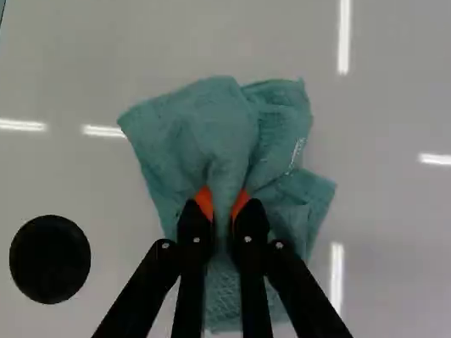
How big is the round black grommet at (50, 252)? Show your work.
Actual span ≈ 9.0 cm
Edge pixels: (50, 215), (50, 303)
Span in the image = 303 − 215 = 88 px
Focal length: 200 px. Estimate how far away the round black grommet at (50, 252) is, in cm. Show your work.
Distance = focal length × actual span ÷ span in the image = 200 × 9.0 ÷ 88 = 20.5 cm
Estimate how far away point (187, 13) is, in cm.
22.4
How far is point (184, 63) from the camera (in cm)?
21.9
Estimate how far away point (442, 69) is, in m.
0.214
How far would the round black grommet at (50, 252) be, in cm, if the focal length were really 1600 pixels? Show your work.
Distance = focal length × actual span ÷ span in the image = 1600 × 9.0 ÷ 88 = 163.6 cm
